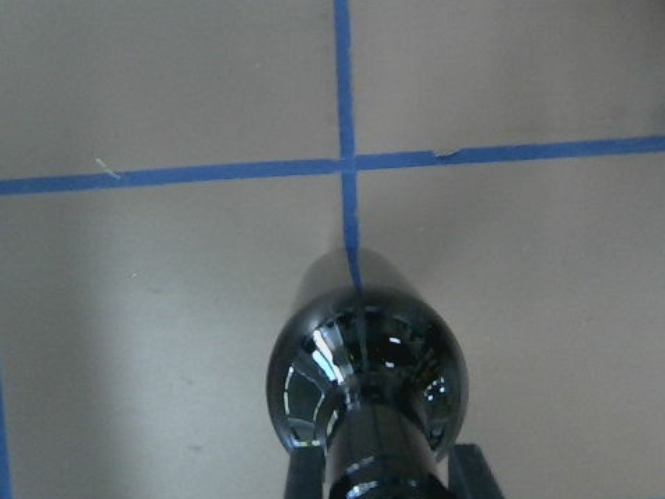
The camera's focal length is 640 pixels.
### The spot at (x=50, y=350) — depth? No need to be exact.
43 cm

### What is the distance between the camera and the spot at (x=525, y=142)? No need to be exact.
41 cm

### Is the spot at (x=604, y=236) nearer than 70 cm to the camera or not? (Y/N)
Y

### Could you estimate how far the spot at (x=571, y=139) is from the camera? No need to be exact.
40 cm

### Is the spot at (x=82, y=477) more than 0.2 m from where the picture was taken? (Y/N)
Y

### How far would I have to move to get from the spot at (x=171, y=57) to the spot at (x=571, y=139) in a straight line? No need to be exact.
26 cm

